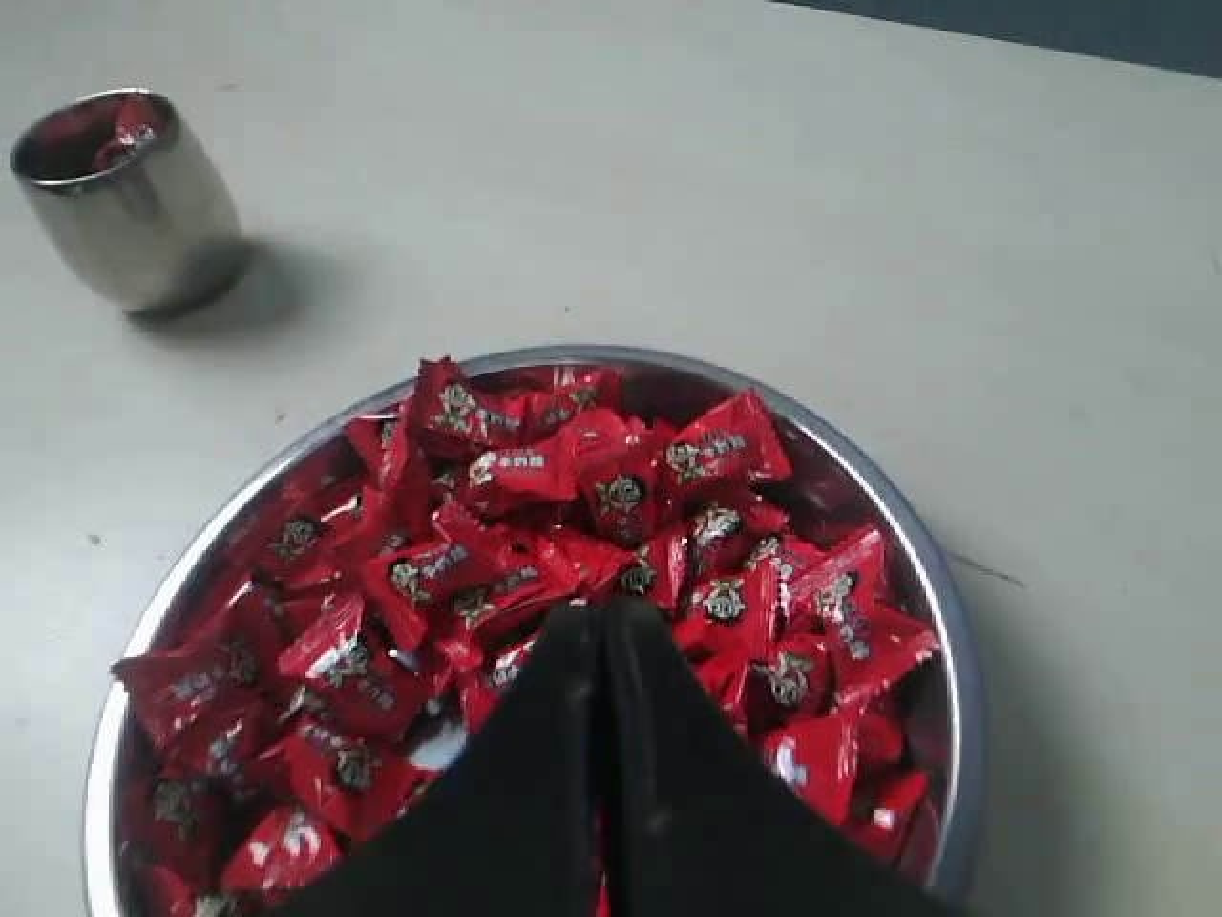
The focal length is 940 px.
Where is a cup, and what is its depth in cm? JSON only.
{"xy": [142, 220], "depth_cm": 37.4}
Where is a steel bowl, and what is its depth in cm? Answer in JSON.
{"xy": [669, 386], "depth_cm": 31.9}
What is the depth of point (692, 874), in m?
0.063
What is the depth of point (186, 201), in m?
0.386
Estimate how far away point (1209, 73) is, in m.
0.467
